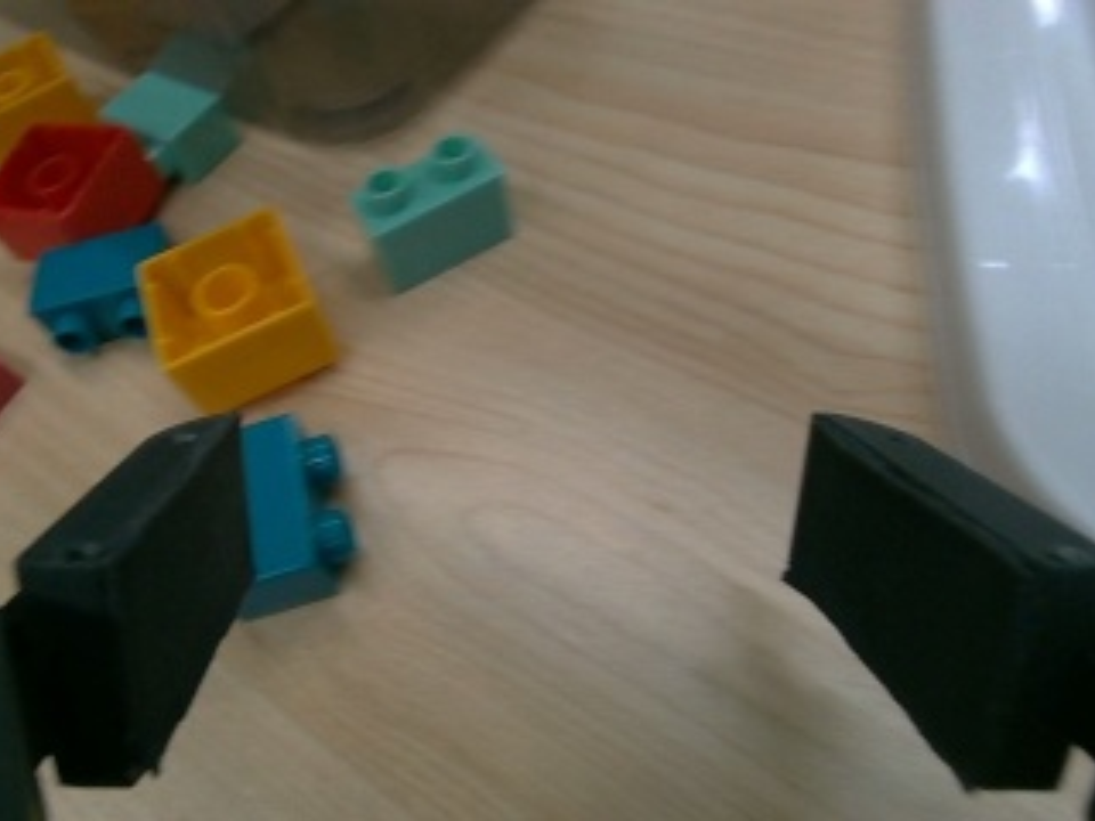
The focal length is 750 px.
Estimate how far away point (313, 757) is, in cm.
12.1
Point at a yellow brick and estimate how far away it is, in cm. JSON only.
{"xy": [241, 336], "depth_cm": 14.2}
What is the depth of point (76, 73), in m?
0.244
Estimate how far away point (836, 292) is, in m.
0.148
